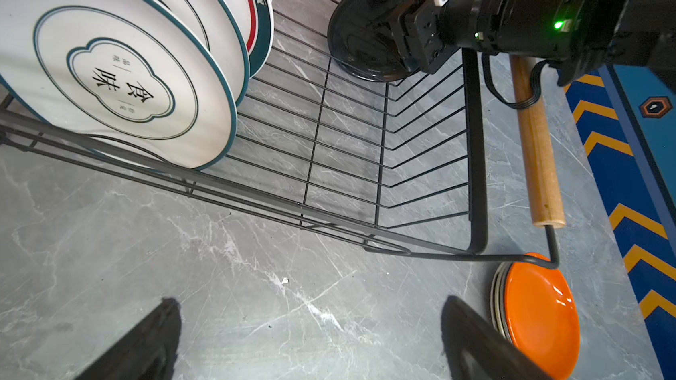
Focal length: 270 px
Before approaching the white plate at (90, 52), how far must I move horizontally and vertically to be lined up? Measure in cm. Tell me briefly.
Answer:
Roughly 15.3 cm to the left and 6.6 cm up.
From the tips of the fingers, how far forward along the approach axis is the white plate at (90, 52)? Measure in cm. Tell me briefly.
Answer:
Roughly 14.1 cm ahead of the tips.
